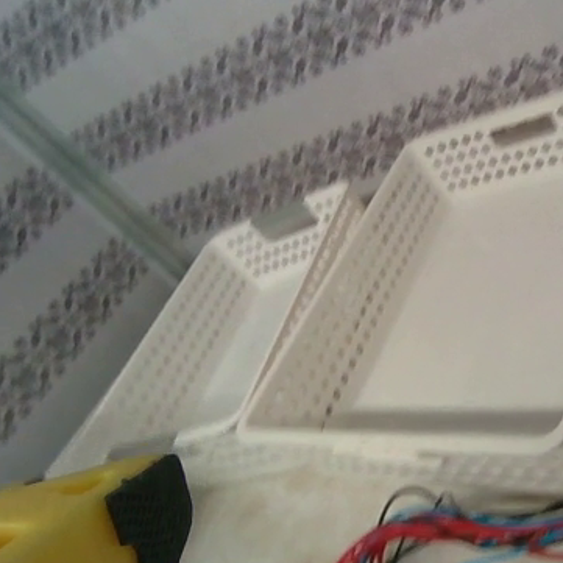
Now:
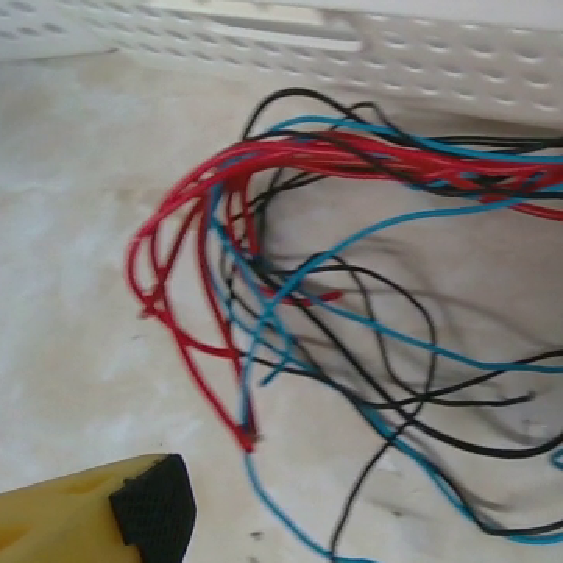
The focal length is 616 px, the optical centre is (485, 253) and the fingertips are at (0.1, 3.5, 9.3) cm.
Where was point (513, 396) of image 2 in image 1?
out of view
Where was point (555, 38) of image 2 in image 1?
[534, 454]
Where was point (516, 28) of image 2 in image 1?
[508, 456]
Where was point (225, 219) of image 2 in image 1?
out of view
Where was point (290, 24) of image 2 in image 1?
[401, 459]
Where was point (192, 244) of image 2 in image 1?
out of view
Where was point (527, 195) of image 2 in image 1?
[533, 545]
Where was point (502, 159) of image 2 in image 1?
[516, 524]
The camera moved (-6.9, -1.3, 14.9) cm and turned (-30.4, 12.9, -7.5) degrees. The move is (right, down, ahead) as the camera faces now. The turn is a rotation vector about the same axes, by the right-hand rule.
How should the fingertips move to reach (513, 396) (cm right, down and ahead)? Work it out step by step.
In image 1: out of view, so can't triangulate
Depth by eye ≈ 20.1 cm
Right of the camera = (x − centre x) × depth ÷ focal length = (513 − 485) × 20.1 ÷ 616 = 0.9 cm
Down from the camera = (y − centre y) × depth ÷ focal length = (396 − 253) × 20.1 ÷ 616 = 4.7 cm
From the fingertips = (right, down, depth) − fingertips = (0.9, 4.7, 20.1) − (0.1, 3.5, 9.3) = (0.8, 1.2, 10.8) cm
Would closing now pinch that exact spot? no
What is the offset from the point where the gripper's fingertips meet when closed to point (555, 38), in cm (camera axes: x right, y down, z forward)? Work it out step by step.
In image 1: (534, 454)
Lens distortion: small
Corrected for the turn = (534, 454) rotated by (30.4, -12.9, 7.5) degrees = (388, 113)
Disparity in x = 388 − 555 = -167 px
Pixels from centre = 388 − 485 = -97 px
Depth = (focal length × move right − pixels from centre × move ahead) ÷ disparity = (616 × (-6.9) − (-97) × 14.9) ÷ (-167) = (-4250.4 − (-1445.3)) ÷ (-167) = -2805.1 ÷ (-167) = 16.8 cm
Right of the camera = (x − centre x) × depth ÷ focal length = (555 − 485) × 16.8 ÷ 616 = 1.9 cm
Down from the camera = (y − centre y) × depth ÷ focal length = (38 − 253) × 16.8 ÷ 616 = -5.9 cm
From the fingertips = (right, down, depth) − fingertips = (1.9, -5.9, 16.8) − (0.1, 3.5, 9.3) = (1.8, -9.4, 7.5) cm
Would closing now pinch that exact spot? no
